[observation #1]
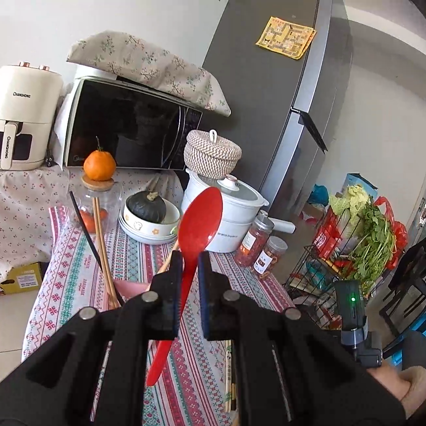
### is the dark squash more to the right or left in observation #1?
left

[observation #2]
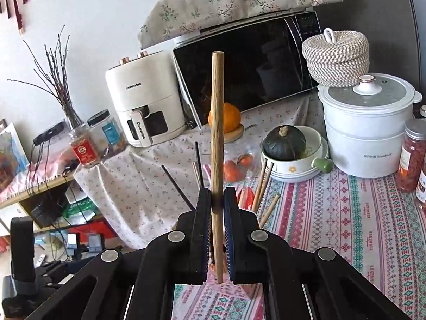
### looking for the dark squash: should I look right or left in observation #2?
right

